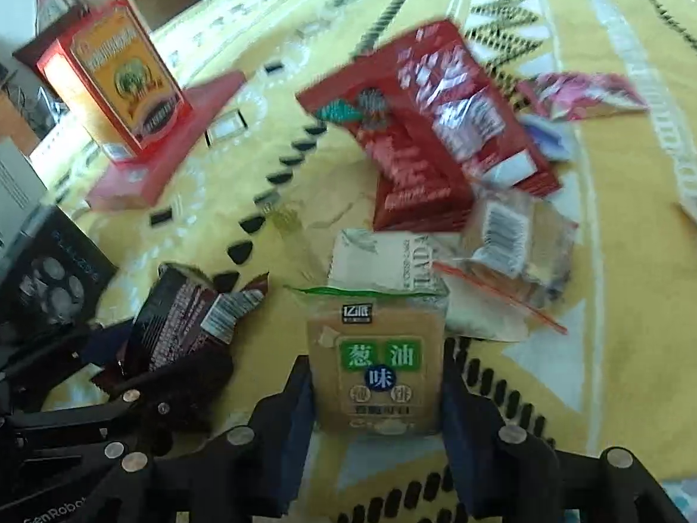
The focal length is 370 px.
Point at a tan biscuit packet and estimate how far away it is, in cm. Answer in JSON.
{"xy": [375, 346], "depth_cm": 10.0}
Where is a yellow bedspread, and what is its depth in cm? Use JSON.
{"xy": [669, 387], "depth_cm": 9.2}
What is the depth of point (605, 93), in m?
0.171
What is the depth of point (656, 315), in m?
0.107
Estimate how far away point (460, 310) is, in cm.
12.0
